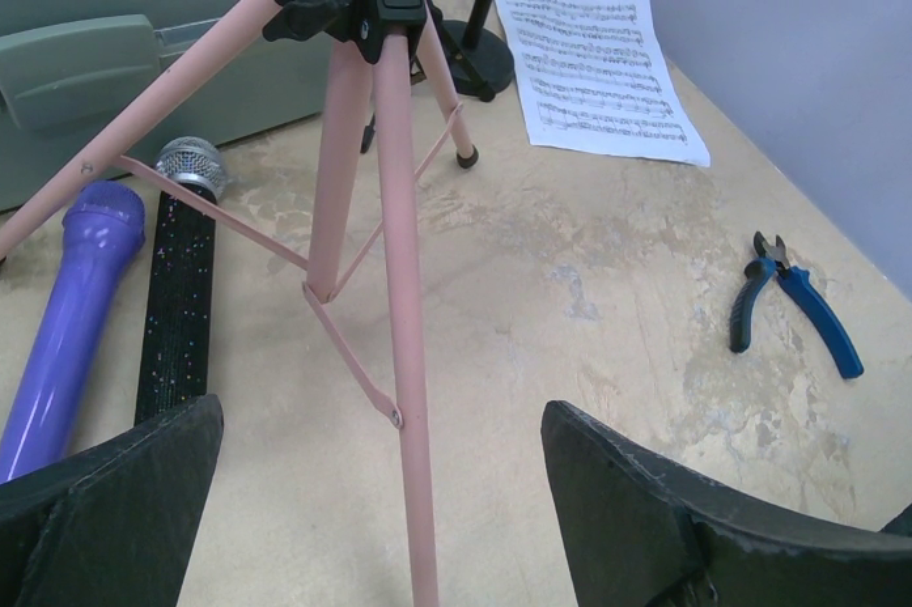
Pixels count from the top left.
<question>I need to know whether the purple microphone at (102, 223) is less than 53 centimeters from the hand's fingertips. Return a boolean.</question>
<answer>True</answer>
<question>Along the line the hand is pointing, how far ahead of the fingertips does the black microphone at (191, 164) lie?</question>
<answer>26.4 centimeters</answer>
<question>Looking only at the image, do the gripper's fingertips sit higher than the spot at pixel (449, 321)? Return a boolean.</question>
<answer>False</answer>
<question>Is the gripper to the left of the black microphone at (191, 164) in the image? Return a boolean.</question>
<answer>False</answer>
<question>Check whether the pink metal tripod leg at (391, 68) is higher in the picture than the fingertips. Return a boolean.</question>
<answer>True</answer>
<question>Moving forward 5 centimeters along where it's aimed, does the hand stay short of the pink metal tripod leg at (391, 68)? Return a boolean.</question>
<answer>True</answer>
